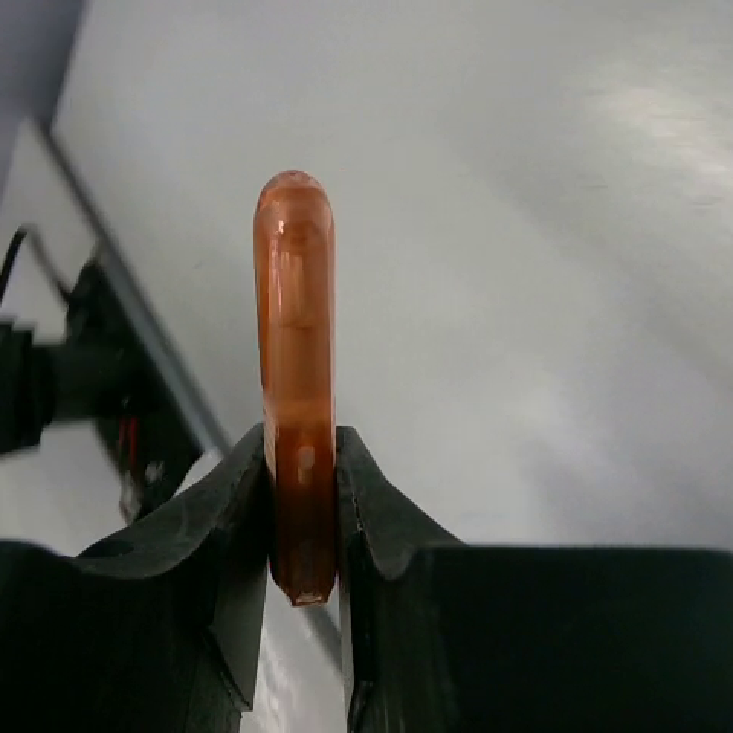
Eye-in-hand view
- Looking at the picture, what's the actual width of the orange marker?
- around 12 millimeters
- How much length does the orange marker have?
- around 77 millimeters
- what is distance of the orange marker to the camera
- around 95 millimeters
